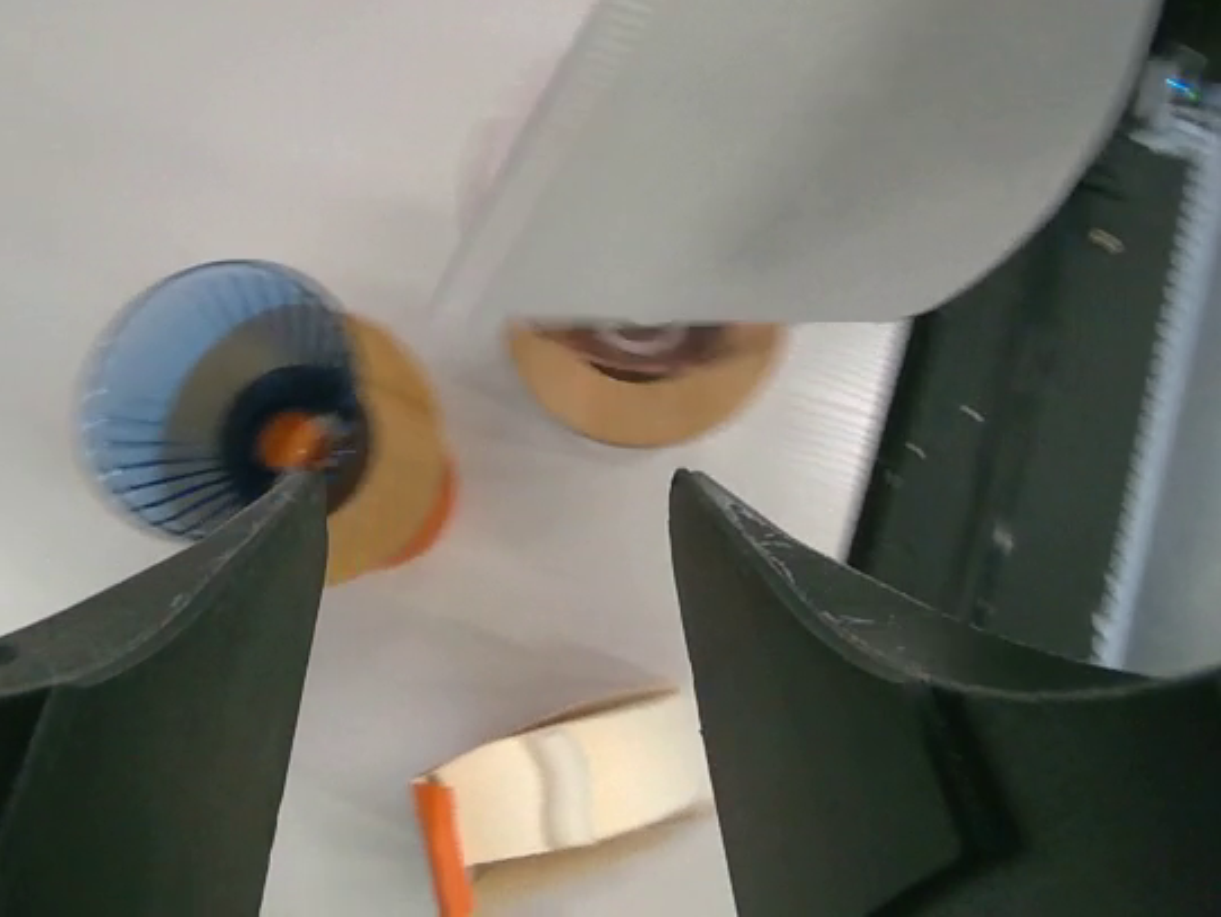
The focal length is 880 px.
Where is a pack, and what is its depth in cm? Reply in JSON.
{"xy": [566, 794], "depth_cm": 35.4}
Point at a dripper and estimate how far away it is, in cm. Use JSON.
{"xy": [219, 399], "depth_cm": 36.0}
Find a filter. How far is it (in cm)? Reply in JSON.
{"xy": [861, 82], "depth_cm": 12.8}
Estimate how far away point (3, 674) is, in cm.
6.6
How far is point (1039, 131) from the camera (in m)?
0.142
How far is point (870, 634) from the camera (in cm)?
8.0
